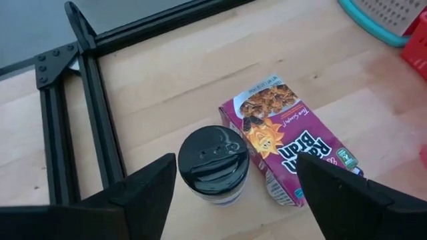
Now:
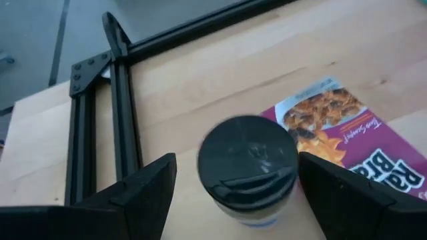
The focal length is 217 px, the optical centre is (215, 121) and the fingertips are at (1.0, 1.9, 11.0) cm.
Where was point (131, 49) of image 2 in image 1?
[98, 42]
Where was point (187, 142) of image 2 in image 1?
[162, 129]
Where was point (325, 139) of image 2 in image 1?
[270, 124]
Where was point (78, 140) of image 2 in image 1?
[54, 132]
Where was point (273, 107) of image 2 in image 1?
[232, 100]
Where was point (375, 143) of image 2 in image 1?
[304, 126]
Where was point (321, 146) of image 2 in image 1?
[267, 129]
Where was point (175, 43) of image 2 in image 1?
[141, 37]
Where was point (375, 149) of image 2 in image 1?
[303, 131]
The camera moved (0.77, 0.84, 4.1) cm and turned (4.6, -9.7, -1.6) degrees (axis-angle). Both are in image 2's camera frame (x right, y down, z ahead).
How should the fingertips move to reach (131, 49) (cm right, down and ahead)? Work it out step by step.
Same point in image 1: (98, 42)
Lens distortion: small
With the camera's turn undone = (98, 42) rotated by (-4.6, 9.7, 1.6) degrees = (146, 64)
Disparity in x = 146 - 131 = 15 px
Pixels from centre = 146 - 215 = -69 px
Depth = (focal length * move right - pixels from centre * move ahead) / disparity = (217 * 0.77 - (-69) * 4.1) / 15 = (167.09 - (-282.9)) / 15 = 449.99 / 15 = 30.0 cm
Right of the camera ≈ -11.8 cm
Down from the camera ≈ -10.1 cm
From the fingertips = (right, down, depth) - fingertips = (-11.8, -10.1, 30.0) - (1.0, 1.9, 11.0) = (-12.8, -12.0, 19.0) cm
Between the fingers? no
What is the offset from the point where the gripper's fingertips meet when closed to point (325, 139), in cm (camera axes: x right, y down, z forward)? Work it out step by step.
Same point in image 1: (270, 124)
Lens distortion: small
With the camera's turn undone = (270, 124) rotated by (-4.6, 9.7, 1.6) degrees = (311, 144)
Disparity in x = 311 - 325 = -14 px
Pixels from centre = 311 - 215 = 96 px
Depth = (focal length * move right - pixels from centre * move ahead) / disparity = (217 * 0.77 - 96 * 4.1) / (-14) = (167.09 - 393.6) / (-14) = -226.51 / (-14) = 16.2 cm
Right of the camera = (x - centre x) * depth / focal length = (325 - 215) * 16.2 / 217 = 8.2 cm
Down from the camera = (y - centre y) * depth / focal length = (139 - 121) * 16.2 / 217 = 1.3 cm
From the fingertips = (right, down, depth) - fingertips = (8.2, 1.3, 16.2) - (1.0, 1.9, 11.0) = (7.2, -0.6, 5.2) cm
Between the fingers? no
